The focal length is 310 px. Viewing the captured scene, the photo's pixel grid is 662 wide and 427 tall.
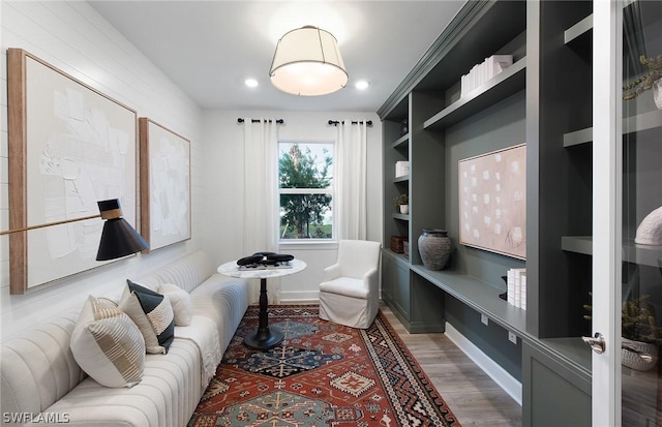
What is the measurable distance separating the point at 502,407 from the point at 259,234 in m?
3.23

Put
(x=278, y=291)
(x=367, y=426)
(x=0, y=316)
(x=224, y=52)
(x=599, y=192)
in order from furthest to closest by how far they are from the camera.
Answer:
(x=278, y=291) → (x=224, y=52) → (x=367, y=426) → (x=0, y=316) → (x=599, y=192)

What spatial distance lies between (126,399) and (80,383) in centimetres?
40

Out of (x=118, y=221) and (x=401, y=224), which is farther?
(x=401, y=224)

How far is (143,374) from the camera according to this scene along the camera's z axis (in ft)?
5.28

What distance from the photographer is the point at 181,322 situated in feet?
7.51

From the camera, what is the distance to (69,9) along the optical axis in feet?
6.14

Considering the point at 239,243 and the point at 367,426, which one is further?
the point at 239,243

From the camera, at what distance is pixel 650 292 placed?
0.99 meters

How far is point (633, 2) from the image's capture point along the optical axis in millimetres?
1027

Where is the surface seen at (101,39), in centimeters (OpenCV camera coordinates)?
(-162, -123, 216)

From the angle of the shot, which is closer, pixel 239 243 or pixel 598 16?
pixel 598 16

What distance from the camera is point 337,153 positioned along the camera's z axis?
4348 mm

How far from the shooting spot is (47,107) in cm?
165

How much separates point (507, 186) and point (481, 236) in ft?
1.68

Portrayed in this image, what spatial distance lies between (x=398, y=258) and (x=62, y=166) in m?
3.13

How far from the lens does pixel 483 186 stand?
255 centimetres

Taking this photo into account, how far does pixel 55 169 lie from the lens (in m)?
1.70

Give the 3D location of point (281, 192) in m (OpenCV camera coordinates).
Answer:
(-0.71, -0.30, 4.45)

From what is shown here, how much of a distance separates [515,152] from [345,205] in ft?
8.14

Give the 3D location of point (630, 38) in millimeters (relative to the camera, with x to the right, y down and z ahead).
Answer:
(1011, -590, 1036)

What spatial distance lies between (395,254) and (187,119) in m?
3.08

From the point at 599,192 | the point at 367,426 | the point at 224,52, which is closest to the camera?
the point at 599,192
